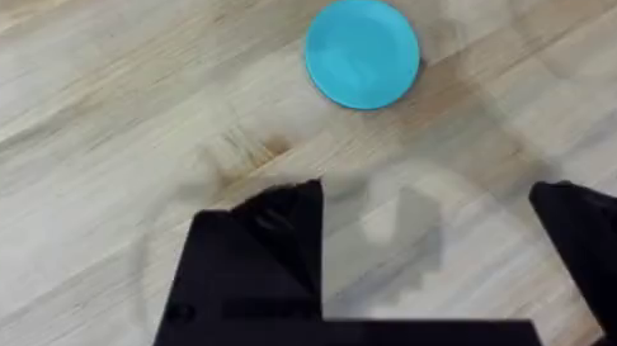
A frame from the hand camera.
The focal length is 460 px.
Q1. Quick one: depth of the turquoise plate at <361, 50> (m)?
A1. 0.454 m.

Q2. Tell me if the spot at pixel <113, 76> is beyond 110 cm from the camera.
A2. No.

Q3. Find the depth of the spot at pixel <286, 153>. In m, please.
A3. 0.442 m.

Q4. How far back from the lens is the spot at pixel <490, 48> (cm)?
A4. 47.2 cm.

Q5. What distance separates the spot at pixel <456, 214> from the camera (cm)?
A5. 45.1 cm.

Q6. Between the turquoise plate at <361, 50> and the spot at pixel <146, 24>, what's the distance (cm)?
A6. 20.8 cm.

